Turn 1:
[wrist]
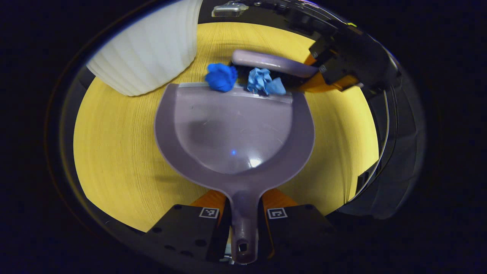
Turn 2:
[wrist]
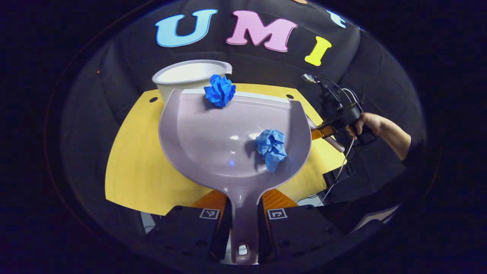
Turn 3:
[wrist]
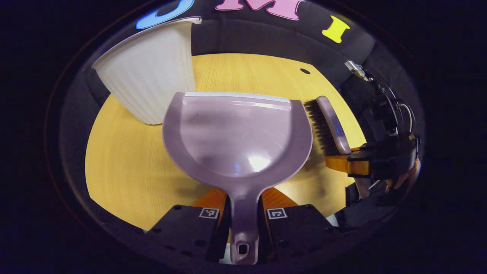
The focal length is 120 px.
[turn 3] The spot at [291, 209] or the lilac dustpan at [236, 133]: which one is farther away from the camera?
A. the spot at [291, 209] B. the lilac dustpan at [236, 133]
B.
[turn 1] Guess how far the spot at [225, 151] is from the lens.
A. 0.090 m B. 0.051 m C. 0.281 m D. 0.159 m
D.
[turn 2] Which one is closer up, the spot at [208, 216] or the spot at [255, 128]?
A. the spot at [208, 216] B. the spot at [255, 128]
A.
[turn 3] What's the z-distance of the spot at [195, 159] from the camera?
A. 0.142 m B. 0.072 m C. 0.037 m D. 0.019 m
A.
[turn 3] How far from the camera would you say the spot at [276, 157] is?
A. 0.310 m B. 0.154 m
B.
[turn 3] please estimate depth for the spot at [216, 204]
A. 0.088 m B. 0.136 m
A.
